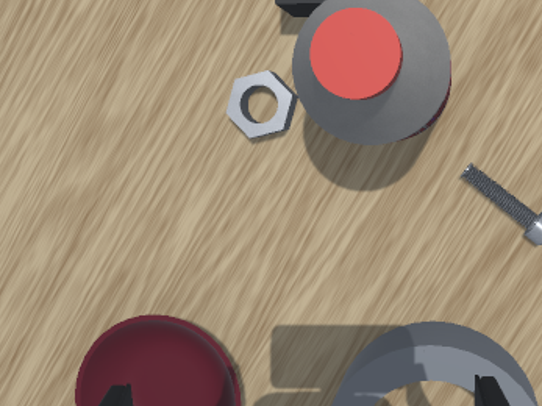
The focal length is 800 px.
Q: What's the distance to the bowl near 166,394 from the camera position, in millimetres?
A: about 460 mm
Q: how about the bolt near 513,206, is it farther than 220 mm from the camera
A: yes
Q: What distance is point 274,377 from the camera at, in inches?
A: about 17.7 in
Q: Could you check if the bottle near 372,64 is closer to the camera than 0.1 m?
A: no
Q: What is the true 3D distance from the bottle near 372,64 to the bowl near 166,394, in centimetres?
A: about 26.8 cm
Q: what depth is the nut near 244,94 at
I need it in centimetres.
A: about 42.5 cm
